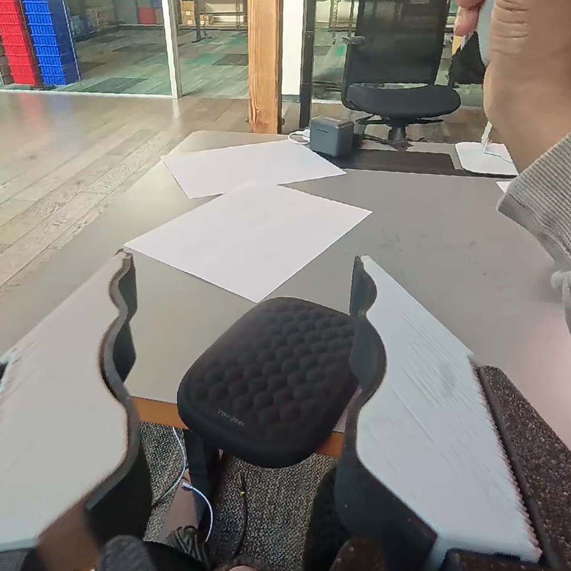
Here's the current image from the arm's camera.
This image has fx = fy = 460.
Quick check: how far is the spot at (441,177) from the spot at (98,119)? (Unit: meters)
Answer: About 3.553 m.
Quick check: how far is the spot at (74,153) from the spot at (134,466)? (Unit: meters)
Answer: About 3.289 m.
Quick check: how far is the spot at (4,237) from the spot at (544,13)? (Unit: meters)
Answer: About 2.213 m.
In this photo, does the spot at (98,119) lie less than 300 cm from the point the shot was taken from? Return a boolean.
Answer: False
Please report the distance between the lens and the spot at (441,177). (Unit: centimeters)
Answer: It's about 79.9 cm away.
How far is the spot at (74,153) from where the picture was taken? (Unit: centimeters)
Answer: About 292.1 cm from the camera.
